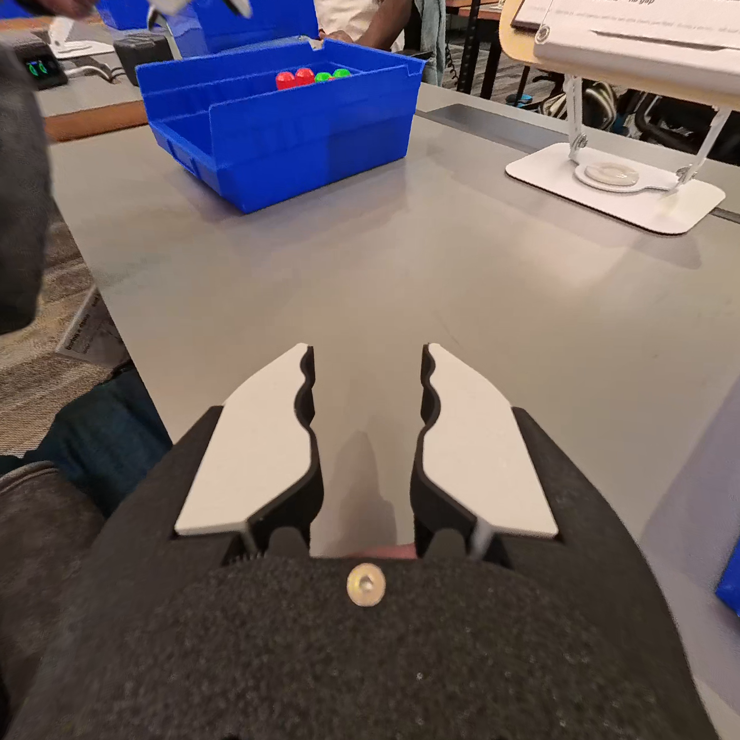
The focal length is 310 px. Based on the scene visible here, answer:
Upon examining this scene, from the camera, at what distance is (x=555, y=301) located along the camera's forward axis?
27.3 cm

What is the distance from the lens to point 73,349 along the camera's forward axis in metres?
0.56

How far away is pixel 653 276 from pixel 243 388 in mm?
376

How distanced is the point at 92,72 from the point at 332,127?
0.72m

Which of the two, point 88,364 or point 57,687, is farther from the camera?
point 88,364

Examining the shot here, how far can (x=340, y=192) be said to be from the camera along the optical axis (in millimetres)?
398

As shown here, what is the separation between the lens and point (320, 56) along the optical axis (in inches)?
18.80

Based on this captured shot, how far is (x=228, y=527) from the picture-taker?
0.06 m

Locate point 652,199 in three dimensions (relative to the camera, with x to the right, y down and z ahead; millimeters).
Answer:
(339, -204, 372)

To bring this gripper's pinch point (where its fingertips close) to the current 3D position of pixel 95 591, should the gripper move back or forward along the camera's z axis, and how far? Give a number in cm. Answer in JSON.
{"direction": "back", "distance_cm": 9.2}

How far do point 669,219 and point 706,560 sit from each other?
0.36m

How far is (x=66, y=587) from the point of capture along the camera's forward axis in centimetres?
20.6

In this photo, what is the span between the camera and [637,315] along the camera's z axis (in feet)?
0.86

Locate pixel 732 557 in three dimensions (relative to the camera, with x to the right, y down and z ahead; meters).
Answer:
(0.179, 0.092, 0.153)

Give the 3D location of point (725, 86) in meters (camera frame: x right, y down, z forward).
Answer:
(0.275, -0.219, 0.240)

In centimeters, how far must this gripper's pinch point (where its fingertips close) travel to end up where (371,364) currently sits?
8.9

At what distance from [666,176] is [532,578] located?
1.919 feet

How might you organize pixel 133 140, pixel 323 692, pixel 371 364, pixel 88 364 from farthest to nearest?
pixel 88 364 > pixel 133 140 > pixel 371 364 > pixel 323 692

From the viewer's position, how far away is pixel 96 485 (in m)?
0.28

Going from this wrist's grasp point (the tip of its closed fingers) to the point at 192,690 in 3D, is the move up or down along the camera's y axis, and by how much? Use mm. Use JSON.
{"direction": "down", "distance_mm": 50}

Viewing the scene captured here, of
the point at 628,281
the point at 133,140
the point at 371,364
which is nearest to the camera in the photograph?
the point at 371,364

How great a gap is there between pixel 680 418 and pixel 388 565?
25.2cm

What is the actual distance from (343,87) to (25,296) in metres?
0.36

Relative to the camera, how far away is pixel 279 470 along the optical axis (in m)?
0.07

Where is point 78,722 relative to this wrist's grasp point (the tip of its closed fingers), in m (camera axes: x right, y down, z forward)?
(-0.034, 0.052, -0.106)

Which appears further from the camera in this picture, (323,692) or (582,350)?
(582,350)
